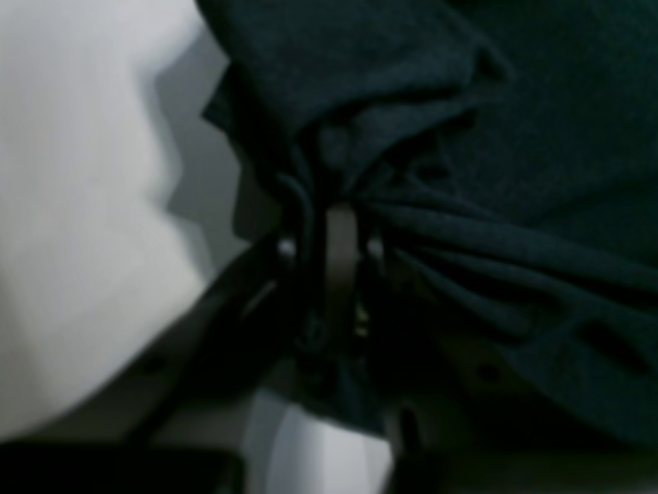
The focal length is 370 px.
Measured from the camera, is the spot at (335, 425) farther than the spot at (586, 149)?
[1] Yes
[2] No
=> [2]
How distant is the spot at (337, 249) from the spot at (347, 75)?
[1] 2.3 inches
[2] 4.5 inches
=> [1]
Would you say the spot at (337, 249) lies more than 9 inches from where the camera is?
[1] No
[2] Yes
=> [1]
